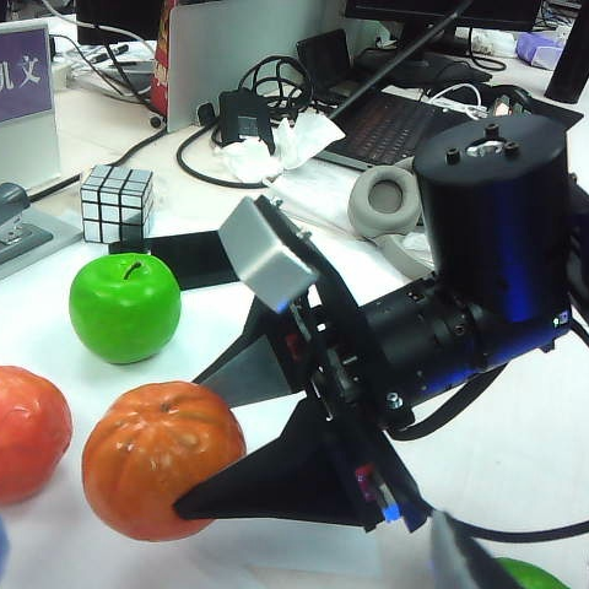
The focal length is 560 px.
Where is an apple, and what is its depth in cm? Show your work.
Pixel: (125, 295)
Edge pixels: (69, 307), (180, 307)
Span in pixels = 180 − 69 = 111 px
Actual span ≈ 7.7 cm
Depth = focal length × actual span / span in pixels = 560 × 7.7 / 111 = 38.8 cm
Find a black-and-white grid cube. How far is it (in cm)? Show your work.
Pixel: (117, 199)
Edge pixels: (116, 167), (116, 241)
Span in pixels = 241 − 167 = 74 px
Actual span ≈ 7.4 cm
Depth = focal length × actual span / span in pixels = 560 × 7.4 / 74 = 56.0 cm
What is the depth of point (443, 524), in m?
0.089
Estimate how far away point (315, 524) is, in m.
0.336
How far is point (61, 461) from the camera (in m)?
0.349
